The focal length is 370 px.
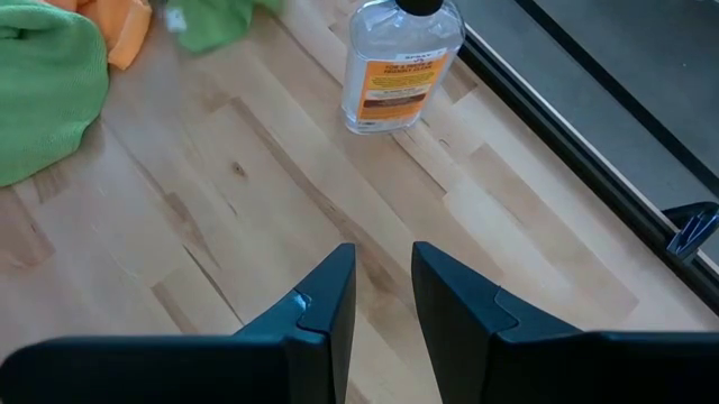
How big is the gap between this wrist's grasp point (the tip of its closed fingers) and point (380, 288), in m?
0.247

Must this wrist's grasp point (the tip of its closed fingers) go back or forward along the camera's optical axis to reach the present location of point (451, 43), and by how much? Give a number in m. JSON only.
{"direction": "forward", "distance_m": 0.157}

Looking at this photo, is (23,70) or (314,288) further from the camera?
(23,70)

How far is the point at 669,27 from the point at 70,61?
7.079 feet

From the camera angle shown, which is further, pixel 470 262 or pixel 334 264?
pixel 470 262

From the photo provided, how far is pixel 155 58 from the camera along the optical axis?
394 millimetres

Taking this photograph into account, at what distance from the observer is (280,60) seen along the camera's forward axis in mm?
406

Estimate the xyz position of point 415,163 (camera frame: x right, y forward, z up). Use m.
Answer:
(0.061, 0.385, 0.039)

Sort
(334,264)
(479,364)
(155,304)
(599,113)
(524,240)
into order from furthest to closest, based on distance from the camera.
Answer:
(599,113)
(524,240)
(155,304)
(334,264)
(479,364)

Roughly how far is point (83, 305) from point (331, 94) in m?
0.308

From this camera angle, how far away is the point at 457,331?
74 mm

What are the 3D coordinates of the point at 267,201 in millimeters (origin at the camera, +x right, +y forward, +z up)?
(-87, 361, -1)

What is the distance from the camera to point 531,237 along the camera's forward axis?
0.374 metres

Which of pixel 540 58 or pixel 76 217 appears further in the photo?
pixel 540 58

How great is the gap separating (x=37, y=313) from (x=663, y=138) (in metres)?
1.901

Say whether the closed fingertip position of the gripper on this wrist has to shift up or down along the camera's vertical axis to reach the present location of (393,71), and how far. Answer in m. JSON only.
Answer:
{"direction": "up", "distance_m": 0.116}

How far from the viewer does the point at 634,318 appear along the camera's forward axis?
0.360 m

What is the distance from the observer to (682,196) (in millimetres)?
1378

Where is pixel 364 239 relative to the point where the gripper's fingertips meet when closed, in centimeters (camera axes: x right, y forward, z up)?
(-0.3, 24.9, -2.0)

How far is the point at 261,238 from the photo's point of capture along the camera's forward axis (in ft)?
1.150

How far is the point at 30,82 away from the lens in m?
0.340

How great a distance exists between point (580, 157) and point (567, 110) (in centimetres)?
123.3

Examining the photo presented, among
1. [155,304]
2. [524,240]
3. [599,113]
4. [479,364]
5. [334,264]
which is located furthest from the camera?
[599,113]

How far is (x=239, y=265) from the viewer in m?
0.342

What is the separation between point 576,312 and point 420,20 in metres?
0.310

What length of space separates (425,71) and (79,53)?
338mm

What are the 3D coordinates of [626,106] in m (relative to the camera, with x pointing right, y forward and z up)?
(1.086, 1.463, 0.379)
